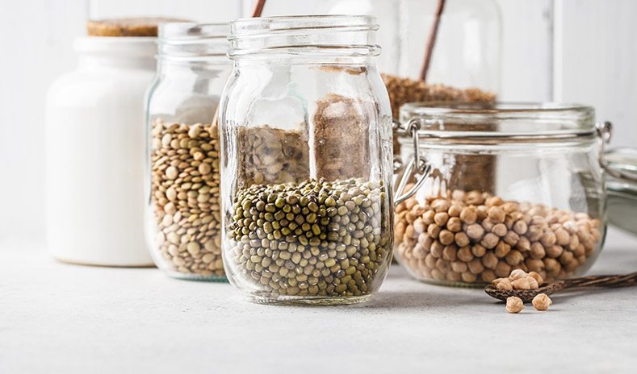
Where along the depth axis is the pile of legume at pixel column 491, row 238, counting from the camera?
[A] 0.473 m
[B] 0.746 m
B

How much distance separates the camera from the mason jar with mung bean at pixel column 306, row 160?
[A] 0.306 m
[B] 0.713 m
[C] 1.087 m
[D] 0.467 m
B

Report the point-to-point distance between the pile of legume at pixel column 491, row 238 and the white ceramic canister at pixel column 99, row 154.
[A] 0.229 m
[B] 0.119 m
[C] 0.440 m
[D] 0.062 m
A

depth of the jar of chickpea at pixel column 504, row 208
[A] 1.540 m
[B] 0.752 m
B

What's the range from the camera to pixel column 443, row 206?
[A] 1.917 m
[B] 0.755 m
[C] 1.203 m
B

